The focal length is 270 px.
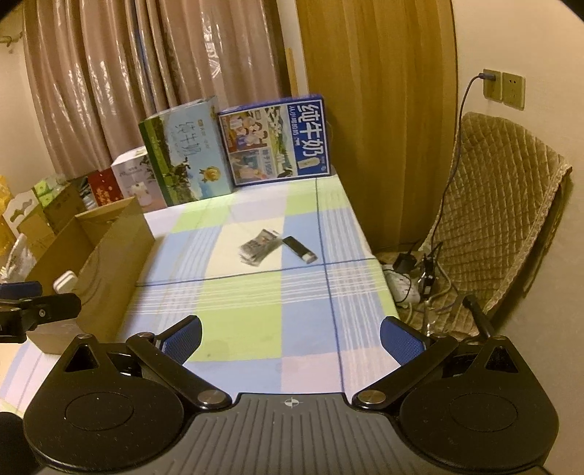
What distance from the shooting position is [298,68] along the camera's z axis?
78.3 centimetres

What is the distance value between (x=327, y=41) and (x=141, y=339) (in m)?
0.822

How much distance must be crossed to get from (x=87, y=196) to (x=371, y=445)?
6.170ft

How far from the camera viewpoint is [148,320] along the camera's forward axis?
42.9 cm

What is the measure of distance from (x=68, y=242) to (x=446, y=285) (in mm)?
1103

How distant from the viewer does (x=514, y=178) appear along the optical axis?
480 millimetres

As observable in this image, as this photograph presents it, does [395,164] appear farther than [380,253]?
No

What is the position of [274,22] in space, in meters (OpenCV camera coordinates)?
(-0.092, -1.270, 1.108)

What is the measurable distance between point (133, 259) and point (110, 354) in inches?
20.50

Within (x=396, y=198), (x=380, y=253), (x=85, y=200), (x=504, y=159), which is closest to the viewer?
(x=504, y=159)

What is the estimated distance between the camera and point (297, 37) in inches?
25.04

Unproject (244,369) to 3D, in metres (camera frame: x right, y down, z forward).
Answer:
(-0.062, 0.155, 0.340)

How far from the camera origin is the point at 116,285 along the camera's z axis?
1.428 feet

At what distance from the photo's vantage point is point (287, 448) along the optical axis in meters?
0.042

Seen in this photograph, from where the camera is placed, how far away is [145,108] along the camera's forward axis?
4.331ft

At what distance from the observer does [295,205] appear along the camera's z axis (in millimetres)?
648

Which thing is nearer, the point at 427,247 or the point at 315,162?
the point at 315,162

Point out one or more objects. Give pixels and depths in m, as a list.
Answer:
- foil packet (259, 246): 0.509 m
